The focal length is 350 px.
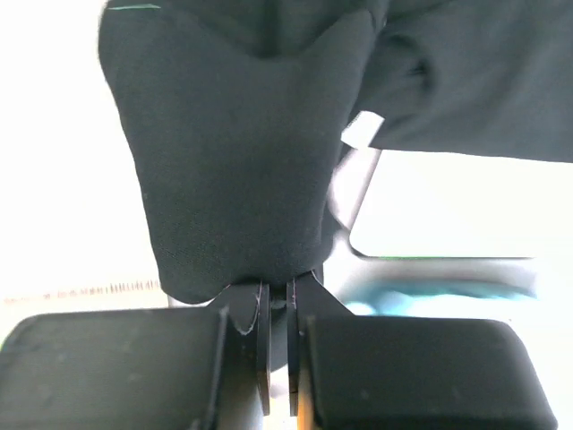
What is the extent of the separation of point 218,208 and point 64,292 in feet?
0.705

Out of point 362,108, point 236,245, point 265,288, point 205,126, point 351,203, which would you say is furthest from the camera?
point 351,203

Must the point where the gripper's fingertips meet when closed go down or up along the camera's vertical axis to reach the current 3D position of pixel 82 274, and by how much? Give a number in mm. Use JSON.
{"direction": "down", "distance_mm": 29}

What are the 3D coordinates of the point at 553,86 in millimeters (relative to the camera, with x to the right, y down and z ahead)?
(200, -96, 260)

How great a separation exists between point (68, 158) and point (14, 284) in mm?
112

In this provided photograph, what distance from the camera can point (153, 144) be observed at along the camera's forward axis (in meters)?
0.152

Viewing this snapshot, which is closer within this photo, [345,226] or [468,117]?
[468,117]

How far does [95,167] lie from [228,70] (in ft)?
0.427

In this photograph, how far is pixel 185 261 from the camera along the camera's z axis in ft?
0.448

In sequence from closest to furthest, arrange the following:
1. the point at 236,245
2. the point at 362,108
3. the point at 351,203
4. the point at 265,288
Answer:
the point at 265,288 → the point at 236,245 → the point at 362,108 → the point at 351,203

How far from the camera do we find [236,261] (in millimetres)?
126

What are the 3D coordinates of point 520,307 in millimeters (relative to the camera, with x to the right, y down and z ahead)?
(248, 99, 369)

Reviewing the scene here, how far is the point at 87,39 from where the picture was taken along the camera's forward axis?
0.658 feet

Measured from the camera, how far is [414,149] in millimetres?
274

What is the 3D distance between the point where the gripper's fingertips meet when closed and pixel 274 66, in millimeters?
93

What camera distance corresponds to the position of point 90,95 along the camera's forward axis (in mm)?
215

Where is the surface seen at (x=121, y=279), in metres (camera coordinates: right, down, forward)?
(-0.136, 0.053, 0.285)

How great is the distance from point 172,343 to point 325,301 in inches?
2.29

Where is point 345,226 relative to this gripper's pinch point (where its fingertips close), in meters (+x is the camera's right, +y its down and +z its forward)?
(0.057, -0.007, 0.183)

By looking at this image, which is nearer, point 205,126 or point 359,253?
point 205,126

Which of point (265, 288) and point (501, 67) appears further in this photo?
point (501, 67)

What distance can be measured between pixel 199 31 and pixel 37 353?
16.5 centimetres

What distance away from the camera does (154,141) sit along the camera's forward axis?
0.152 metres

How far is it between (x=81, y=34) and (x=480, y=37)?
0.240 meters

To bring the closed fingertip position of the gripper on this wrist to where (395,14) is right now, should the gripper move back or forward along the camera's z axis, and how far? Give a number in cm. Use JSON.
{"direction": "forward", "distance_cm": 4.9}

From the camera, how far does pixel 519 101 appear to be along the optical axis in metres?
0.250

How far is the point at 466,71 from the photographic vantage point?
226mm
